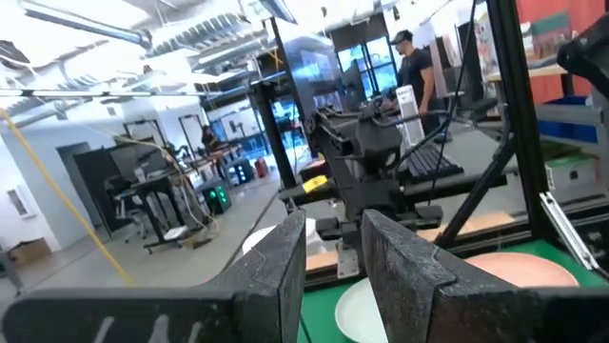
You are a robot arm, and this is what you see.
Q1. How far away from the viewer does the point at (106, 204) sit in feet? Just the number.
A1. 15.1

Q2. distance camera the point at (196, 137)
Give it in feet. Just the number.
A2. 17.5

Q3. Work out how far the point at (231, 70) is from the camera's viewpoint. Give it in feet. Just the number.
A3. 17.8

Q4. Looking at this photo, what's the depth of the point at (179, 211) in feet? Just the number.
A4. 13.6

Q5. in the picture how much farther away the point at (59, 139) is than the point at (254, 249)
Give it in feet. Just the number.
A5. 16.4

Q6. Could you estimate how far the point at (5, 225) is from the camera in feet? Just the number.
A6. 15.4

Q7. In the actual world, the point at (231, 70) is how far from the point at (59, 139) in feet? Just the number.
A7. 10.1

